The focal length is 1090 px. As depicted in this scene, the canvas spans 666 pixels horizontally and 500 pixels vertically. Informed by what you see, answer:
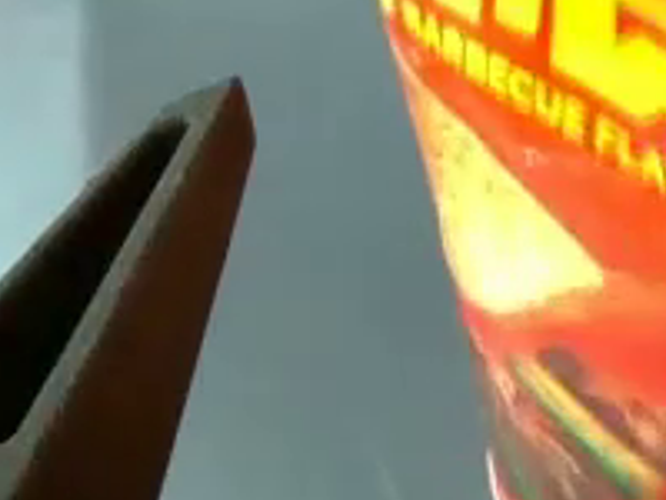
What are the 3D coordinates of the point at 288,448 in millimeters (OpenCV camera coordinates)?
(-7, 35, 202)

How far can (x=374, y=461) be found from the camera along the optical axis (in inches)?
7.78

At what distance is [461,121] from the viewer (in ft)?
0.280

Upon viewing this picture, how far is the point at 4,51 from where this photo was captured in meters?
0.269

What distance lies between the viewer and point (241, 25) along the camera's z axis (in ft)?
0.855

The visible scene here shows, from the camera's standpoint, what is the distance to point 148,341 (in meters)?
0.103

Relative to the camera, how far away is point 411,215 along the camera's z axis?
0.223 metres

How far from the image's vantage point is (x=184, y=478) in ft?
0.669

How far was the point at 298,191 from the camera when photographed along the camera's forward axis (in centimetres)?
23.2

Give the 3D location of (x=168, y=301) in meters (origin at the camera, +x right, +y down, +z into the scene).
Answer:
(-0.014, 0.004, 0.107)

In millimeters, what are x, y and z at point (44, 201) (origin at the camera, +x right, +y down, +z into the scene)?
(-57, -11, 243)

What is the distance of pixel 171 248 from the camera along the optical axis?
10.7cm
